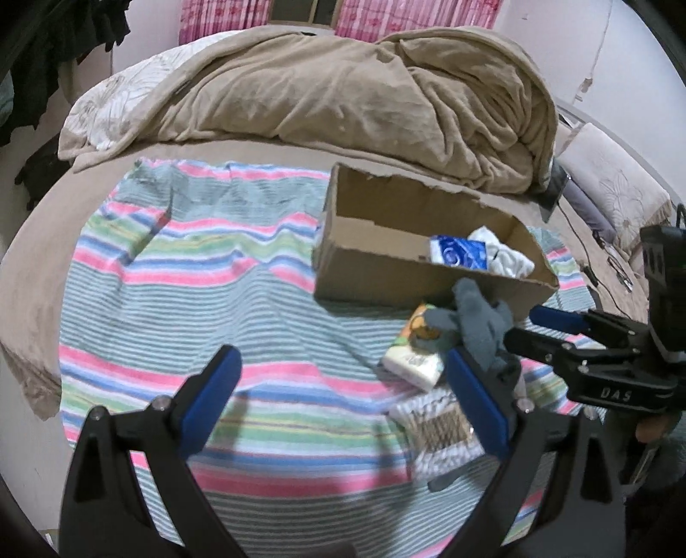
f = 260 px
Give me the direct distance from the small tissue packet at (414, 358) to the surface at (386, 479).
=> 9.6 cm
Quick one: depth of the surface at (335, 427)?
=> 15.5 cm
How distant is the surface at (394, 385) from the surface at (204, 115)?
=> 51.5 cm
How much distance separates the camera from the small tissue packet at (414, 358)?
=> 18.4 cm
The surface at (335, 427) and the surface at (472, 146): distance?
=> 59.8 cm
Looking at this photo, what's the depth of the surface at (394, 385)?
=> 20.6 cm
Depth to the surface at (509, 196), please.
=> 60.3 cm
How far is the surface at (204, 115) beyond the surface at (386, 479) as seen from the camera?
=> 22.0 cm
